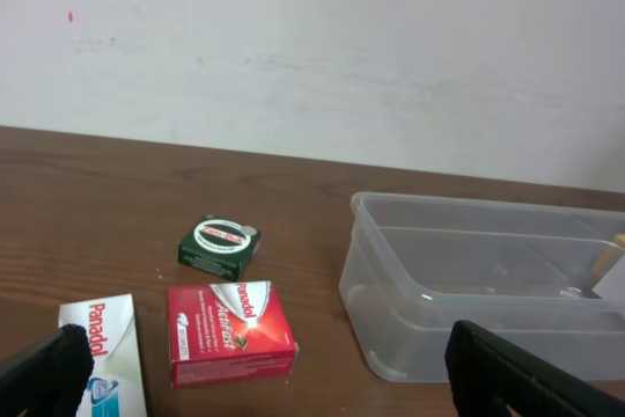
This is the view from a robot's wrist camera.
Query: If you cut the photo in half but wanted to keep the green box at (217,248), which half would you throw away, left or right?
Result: Right.
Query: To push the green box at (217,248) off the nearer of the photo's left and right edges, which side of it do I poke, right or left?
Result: Right.
